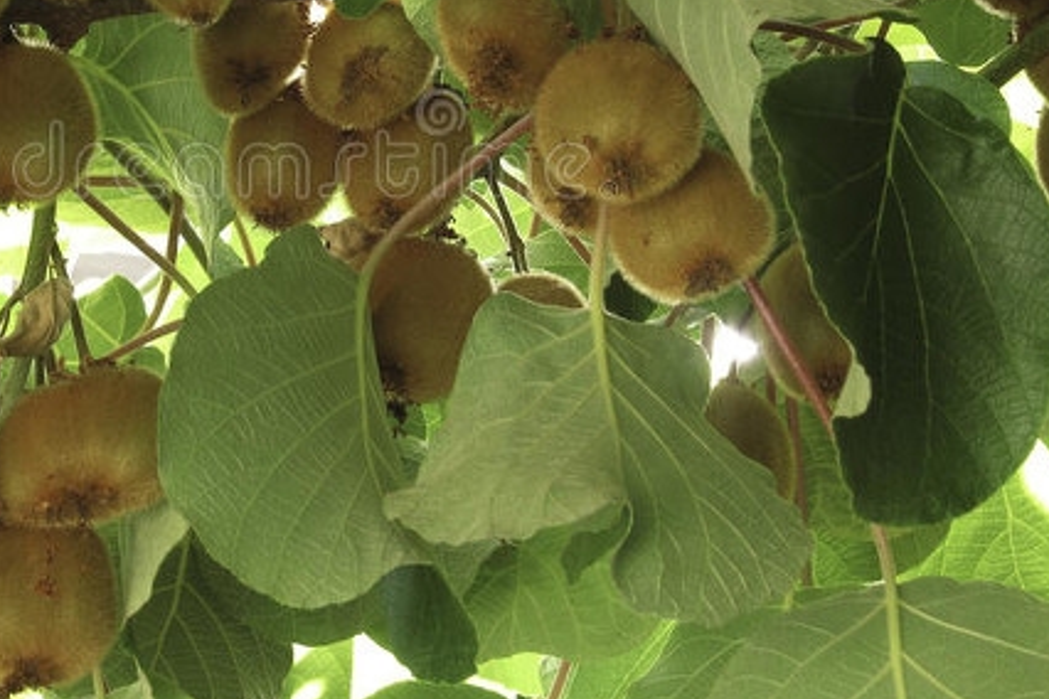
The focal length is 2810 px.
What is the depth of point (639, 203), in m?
0.838
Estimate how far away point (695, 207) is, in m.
0.829
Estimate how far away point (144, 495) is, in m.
0.872
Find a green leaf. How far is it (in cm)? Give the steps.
Pixel: (922, 279)
Edges: (868, 57), (981, 500)
Size in the image = √((981 − 868)² + (500 − 57)²) = 457 px
Actual size ≈ 13.2 cm
Depth = focal length × actual size ÷ size in the image = 2810 × 13.2 ÷ 457 = 81.2 cm
